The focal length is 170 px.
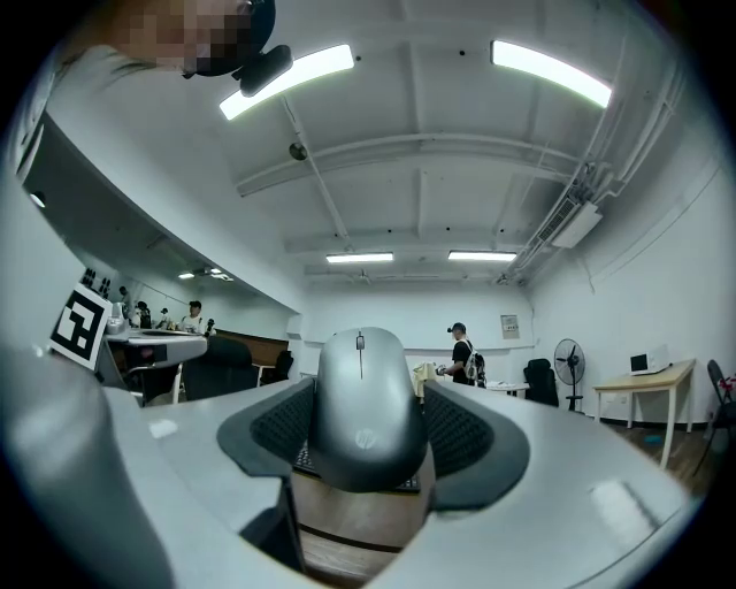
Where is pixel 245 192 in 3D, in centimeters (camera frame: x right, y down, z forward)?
(-205.3, -171.0, 232.3)

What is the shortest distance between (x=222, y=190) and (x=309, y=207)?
1489 millimetres

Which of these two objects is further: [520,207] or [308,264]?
[308,264]

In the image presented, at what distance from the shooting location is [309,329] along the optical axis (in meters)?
4.377

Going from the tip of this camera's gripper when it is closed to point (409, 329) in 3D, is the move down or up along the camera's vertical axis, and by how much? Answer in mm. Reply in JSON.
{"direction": "down", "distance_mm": 773}

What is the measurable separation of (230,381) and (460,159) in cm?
310.8

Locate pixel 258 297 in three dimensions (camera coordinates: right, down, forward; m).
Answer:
(-3.427, 0.097, 4.924)

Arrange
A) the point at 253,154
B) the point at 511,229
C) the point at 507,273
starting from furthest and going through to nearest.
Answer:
1. the point at 507,273
2. the point at 511,229
3. the point at 253,154

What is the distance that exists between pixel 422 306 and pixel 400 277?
899 millimetres

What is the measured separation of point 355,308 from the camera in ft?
14.293

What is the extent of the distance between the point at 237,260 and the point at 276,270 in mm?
985

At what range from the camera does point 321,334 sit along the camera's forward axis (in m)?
4.288

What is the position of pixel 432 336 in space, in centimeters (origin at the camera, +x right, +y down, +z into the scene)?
(150.1, 97.2, 380.3)

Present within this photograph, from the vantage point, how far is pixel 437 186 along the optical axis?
2.272m

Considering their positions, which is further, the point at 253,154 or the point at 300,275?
the point at 300,275

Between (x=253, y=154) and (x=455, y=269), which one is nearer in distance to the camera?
(x=253, y=154)

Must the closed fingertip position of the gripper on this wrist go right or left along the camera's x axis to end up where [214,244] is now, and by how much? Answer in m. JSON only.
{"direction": "left", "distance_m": 2.273}

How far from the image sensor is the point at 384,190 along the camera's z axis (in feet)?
8.043

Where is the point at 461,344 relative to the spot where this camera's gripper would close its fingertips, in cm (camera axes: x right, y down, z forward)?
(137.0, 67.6, 218.6)

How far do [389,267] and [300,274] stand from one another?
2252 millimetres

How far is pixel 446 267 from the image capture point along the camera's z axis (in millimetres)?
3768

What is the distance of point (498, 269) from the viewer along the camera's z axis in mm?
3567

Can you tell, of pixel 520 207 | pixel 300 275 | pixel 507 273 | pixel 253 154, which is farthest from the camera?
pixel 300 275

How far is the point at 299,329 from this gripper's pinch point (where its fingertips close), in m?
4.516

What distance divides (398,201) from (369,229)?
0.820 m

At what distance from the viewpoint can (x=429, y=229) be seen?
307.7cm

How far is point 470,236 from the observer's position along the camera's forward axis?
2.926m
